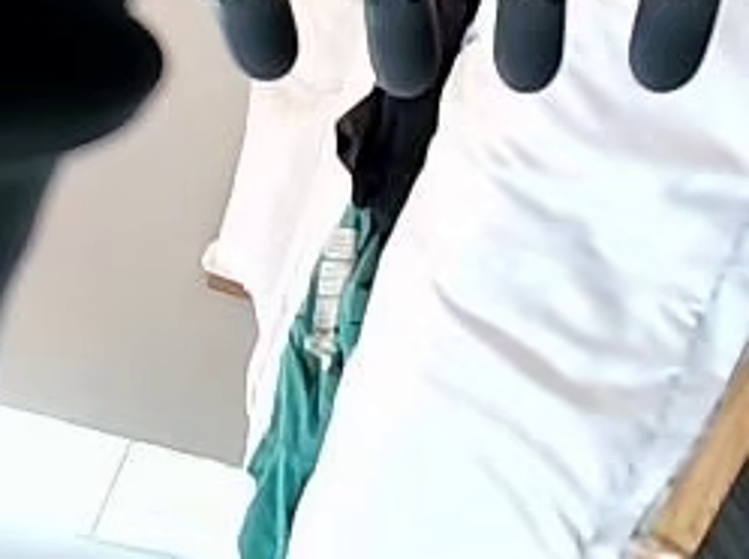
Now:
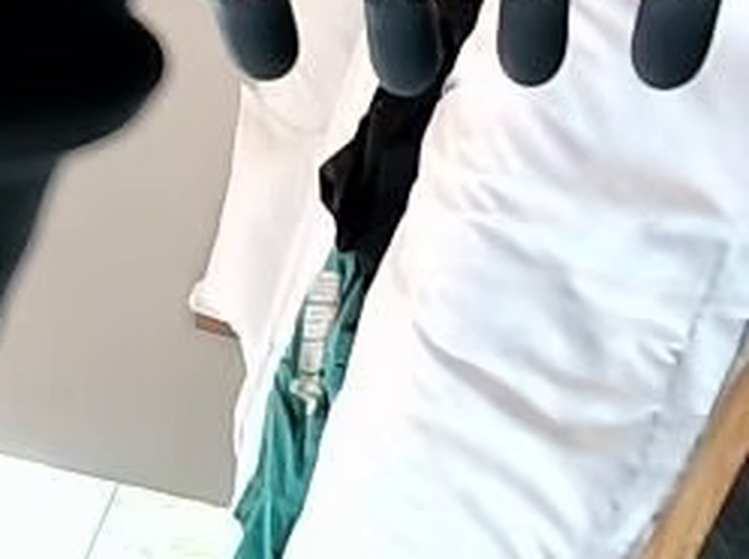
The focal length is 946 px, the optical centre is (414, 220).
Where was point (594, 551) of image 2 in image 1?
[609, 513]
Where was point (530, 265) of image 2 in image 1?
[552, 223]
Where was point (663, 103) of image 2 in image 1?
hidden
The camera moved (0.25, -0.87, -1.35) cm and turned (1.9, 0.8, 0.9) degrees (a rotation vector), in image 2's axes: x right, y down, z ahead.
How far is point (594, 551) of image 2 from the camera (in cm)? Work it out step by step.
Match in image 1: (609, 513)
Lens distortion: small
With the camera's turn undone = (609, 513) rotated by (-1.9, -0.8, -0.9) degrees = (602, 544)
Disparity in x = 602 - 594 = 8 px, too small to triangulate
Depth by eye ≈ 73.5 cm
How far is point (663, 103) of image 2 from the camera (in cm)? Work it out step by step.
Match in image 1: hidden, so can't triangulate
Depth by eye ≈ 61.5 cm
